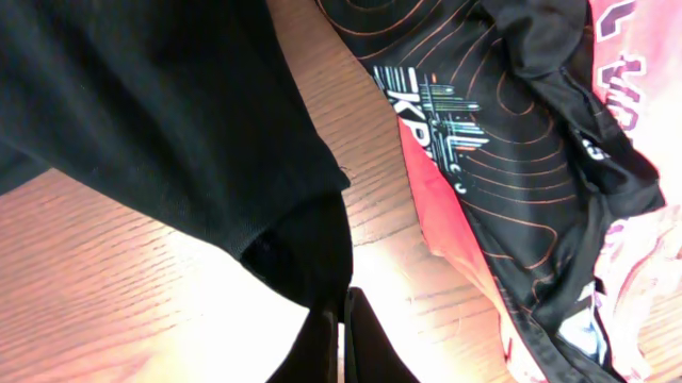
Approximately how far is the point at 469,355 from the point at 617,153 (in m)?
0.192

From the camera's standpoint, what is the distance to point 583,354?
0.252 meters

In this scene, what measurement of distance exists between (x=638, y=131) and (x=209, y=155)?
275mm

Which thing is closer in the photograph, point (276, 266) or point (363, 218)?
point (276, 266)

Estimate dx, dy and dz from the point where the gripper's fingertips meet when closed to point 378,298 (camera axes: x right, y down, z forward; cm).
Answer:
(3.0, 4.5, 15.9)

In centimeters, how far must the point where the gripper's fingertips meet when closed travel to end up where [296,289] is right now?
5.8

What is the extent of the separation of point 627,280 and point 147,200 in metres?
0.351

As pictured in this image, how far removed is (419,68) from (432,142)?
0.135 feet

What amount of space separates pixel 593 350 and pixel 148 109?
1.102 ft

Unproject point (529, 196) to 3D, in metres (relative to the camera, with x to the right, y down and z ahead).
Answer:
(0.106, 0.004, 0.191)

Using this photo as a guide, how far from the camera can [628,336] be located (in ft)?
0.964

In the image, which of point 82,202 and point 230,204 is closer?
point 230,204

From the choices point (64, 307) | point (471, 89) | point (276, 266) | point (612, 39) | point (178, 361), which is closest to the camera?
point (276, 266)

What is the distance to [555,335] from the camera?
0.235 metres

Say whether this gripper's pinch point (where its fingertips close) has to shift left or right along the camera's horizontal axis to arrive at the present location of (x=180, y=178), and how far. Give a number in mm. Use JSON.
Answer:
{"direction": "left", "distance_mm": 73}

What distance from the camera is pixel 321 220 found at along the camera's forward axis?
15.6 cm

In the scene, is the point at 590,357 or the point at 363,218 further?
the point at 590,357

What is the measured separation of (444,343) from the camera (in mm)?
279

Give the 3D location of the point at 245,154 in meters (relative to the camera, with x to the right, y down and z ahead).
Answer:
(-0.042, -0.016, 0.158)

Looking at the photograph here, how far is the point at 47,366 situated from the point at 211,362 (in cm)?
10.5

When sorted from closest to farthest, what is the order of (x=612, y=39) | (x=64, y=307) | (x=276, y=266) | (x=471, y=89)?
(x=276, y=266), (x=471, y=89), (x=612, y=39), (x=64, y=307)

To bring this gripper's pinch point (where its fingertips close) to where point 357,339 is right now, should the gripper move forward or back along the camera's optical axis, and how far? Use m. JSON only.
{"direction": "back", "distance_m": 0.027}

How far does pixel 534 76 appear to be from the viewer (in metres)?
0.173

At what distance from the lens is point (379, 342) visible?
0.221ft

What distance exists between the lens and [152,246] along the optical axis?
213 mm

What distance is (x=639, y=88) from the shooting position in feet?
0.723

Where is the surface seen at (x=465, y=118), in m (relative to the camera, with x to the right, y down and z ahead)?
(0.067, -0.037, 0.181)
